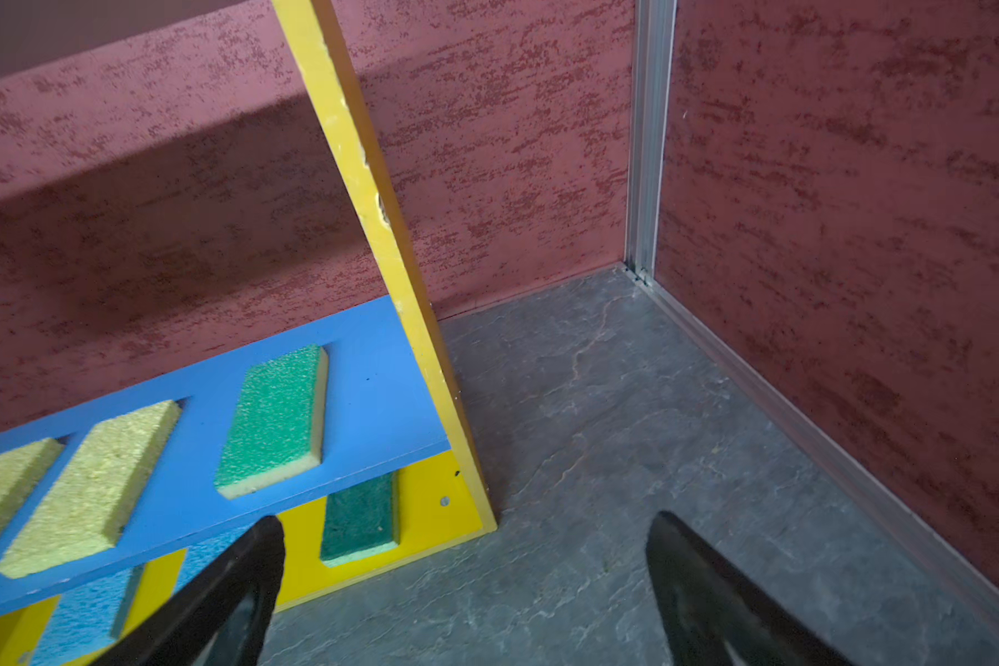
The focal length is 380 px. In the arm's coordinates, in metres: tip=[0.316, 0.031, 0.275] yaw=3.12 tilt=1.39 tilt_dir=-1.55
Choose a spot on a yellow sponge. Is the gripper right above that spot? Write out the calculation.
Yellow sponge: at (75, 525)
Spot straight below the gripper: below the picture
Error right in the picture ≈ -0.302 m
Error up in the picture ≈ 0.088 m
Picture right, in the arm's axes = (cos(yaw), sin(yaw)) = (cos(3.12), sin(3.12)) = (-1.000, 0.022)
Picture up, in the arm's axes = (-sin(yaw), cos(yaw)) = (-0.022, -1.000)
Move = error right * picture right + error up * picture up = -0.302 * (-1.000, 0.022) + 0.088 * (-0.022, -1.000) = (0.300, -0.095) m
Goal = tip + move = (0.316, 0.031) + (0.300, -0.095) = (0.616, -0.064) m
Distance to move = sqrt(0.300^2 + (-0.095)^2) = 0.315 m
Lined up (within 0.02 m)? 0.315 >= 0.02, so no
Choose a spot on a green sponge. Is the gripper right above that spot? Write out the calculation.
Green sponge: at (272, 449)
Spot straight below the gripper: below the picture
Error right in the picture ≈ -0.160 m
Error up in the picture ≈ 0.118 m
Picture right, in the arm's axes = (cos(yaw), sin(yaw)) = (cos(3.12), sin(3.12)) = (-1.000, 0.022)
Picture up, in the arm's axes = (-sin(yaw), cos(yaw)) = (-0.022, -1.000)
Move = error right * picture right + error up * picture up = -0.160 * (-1.000, 0.022) + 0.118 * (-0.022, -1.000) = (0.157, -0.122) m
Goal = tip + move = (0.316, 0.031) + (0.157, -0.122) = (0.473, -0.091) m
Distance to move = sqrt(0.157^2 + (-0.122)^2) = 0.199 m
Lined up (within 0.02 m)? 0.199 >= 0.02, so no
